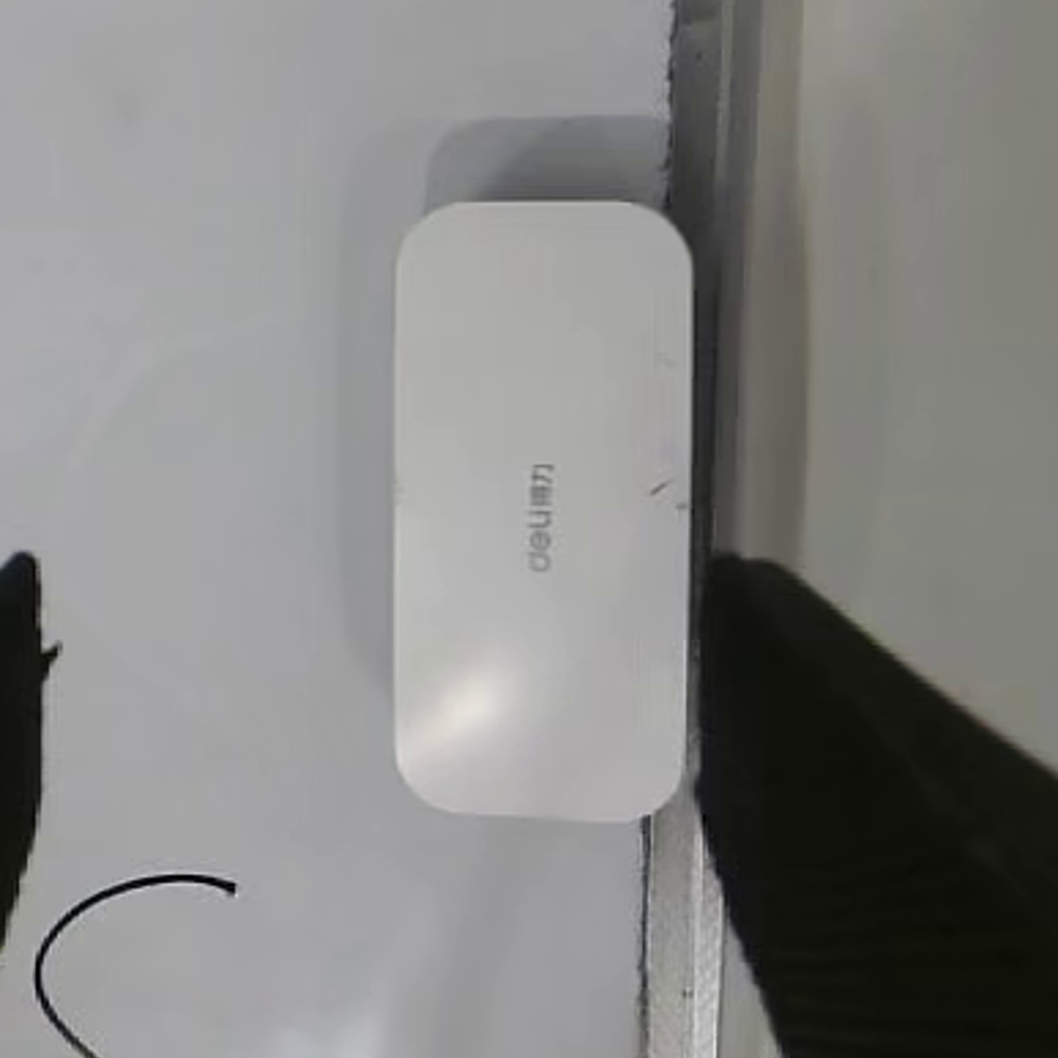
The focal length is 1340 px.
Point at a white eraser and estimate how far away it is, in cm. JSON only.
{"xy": [542, 340], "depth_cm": 27.5}
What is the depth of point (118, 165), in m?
0.310
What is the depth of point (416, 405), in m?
0.280
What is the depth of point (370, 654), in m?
0.312
